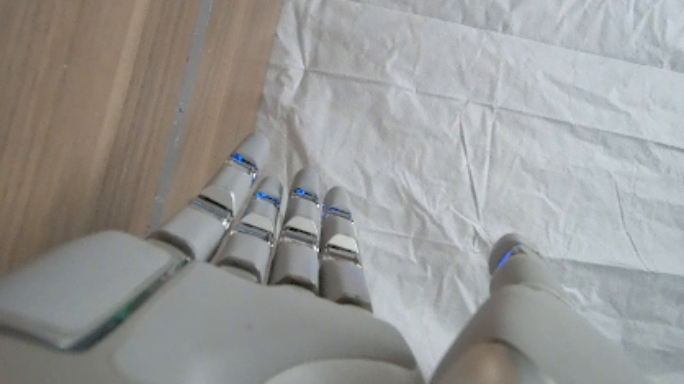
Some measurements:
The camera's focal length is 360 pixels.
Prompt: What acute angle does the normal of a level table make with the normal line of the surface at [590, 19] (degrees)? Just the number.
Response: 90

